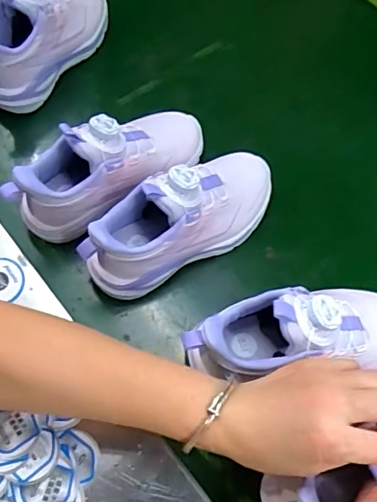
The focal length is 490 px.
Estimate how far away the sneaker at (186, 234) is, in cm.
46.1
